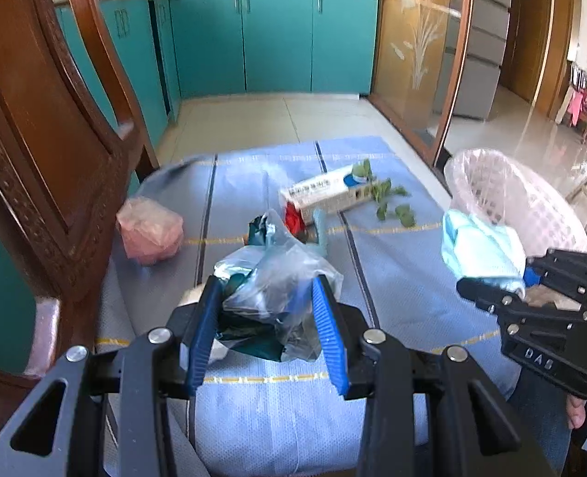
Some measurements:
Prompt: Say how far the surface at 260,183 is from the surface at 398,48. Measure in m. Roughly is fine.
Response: 1.5 meters.

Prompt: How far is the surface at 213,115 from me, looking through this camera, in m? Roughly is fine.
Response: 1.5 meters.

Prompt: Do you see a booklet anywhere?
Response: No.

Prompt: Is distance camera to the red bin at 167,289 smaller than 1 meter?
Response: Not visible.

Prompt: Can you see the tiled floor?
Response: Yes.

